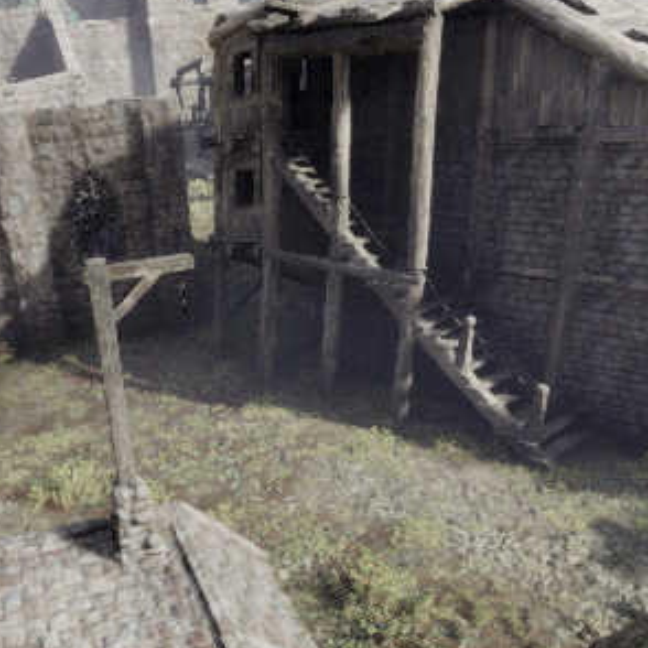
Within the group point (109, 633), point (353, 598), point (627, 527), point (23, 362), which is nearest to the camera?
point (109, 633)

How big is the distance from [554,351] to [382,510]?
6021 mm

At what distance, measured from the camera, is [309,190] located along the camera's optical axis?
1951cm

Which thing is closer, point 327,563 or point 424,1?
point 327,563

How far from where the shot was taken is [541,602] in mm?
12400

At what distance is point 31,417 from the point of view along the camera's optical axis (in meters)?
20.2

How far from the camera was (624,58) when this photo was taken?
53.9ft

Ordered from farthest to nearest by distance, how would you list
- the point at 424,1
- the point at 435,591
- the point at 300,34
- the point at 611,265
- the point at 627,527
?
the point at 300,34 → the point at 611,265 → the point at 424,1 → the point at 627,527 → the point at 435,591

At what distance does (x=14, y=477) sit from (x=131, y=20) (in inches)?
1501

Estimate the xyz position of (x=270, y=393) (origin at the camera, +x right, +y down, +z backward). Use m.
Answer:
(-1.67, 2.10, -20.89)

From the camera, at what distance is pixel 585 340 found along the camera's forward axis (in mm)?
17903

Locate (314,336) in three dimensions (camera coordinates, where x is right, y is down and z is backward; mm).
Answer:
(-465, 511, -23273)

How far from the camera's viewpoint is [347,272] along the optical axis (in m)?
19.0

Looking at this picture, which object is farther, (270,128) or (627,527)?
(270,128)

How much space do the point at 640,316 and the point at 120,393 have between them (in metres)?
11.8

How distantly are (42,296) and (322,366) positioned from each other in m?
10.5

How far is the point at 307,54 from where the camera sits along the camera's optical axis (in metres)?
18.5

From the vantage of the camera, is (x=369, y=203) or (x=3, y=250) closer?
(x=369, y=203)

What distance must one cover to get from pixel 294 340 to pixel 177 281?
4.90 m

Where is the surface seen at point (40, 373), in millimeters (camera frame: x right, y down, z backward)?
(-9403, 1579, -22244)

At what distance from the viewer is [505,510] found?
15153mm

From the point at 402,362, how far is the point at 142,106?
12.3 m

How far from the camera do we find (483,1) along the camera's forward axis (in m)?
18.0
